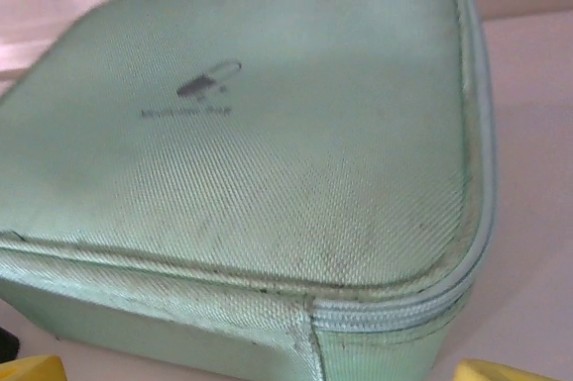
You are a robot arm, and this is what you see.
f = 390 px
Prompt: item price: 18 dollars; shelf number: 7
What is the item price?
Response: 18 dollars

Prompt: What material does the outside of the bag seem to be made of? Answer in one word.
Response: Fabric

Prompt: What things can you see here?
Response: A pale green zip-up bag on a light surface, two yellow tips at the bottom edge, and a small dark object at the lower left.

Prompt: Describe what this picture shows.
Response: A close-up of a slightly dirty, light green bag with rounded corners, a zip around its side and a small dark print on top, resting on a pale pinkish surface.

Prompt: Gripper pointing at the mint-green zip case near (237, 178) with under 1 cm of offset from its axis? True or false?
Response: false

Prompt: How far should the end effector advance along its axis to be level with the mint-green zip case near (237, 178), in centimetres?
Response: 7 cm

